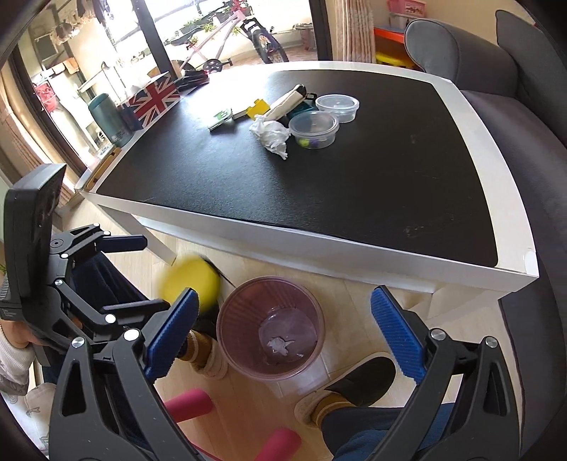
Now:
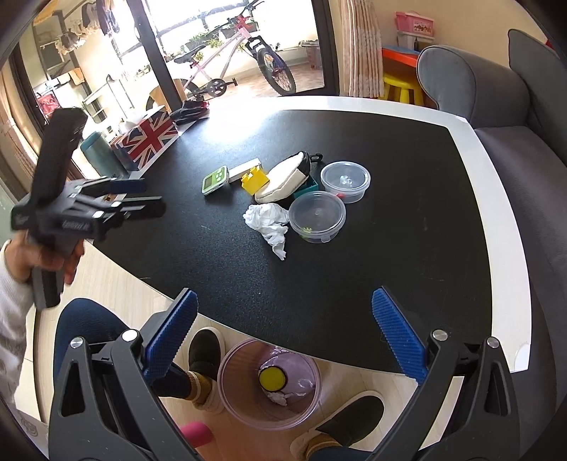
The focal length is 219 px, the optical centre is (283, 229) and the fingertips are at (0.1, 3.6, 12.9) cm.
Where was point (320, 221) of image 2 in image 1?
[316, 127]
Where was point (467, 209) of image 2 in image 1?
[453, 140]
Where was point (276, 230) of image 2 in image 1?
[278, 136]
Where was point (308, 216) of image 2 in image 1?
[306, 125]
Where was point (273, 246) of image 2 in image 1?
[275, 150]
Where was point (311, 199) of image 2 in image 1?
[308, 115]
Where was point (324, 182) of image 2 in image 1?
[318, 105]
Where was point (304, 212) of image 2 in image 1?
[302, 123]
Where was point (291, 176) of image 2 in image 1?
[290, 95]
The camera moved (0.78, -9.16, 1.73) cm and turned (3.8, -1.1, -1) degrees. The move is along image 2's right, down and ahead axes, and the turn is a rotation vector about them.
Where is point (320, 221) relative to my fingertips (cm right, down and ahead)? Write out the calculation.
In image 1: (316, 127)
Lens distortion: too large to triangulate
Depth ≈ 22.0 cm
Right of the camera = (x - centre x) · depth / focal length = (320 - 283) · 22.0 / 219 = 3.7 cm
Down from the camera = (y - centre y) · depth / focal length = (221 - 229) · 22.0 / 219 = -0.8 cm
From the fingertips = (right, down, depth) - fingertips = (3.7, -0.8, 22.0) - (0.1, 3.6, 12.9) = (3.6, -4.4, 9.1) cm
Is that point where the fingertips would close? no
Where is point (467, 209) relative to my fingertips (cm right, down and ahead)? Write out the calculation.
In image 1: (453, 140)
Lens distortion: too large to triangulate
Depth ≈ 21.2 cm
Right of the camera ≈ 24.4 cm
Down from the camera ≈ -2.7 cm
From the fingertips = (right, down, depth) - fingertips = (24.4, -2.7, 21.2) - (0.1, 3.6, 12.9) = (24.3, -6.3, 8.3) cm
Is that point where the fingertips would close? no
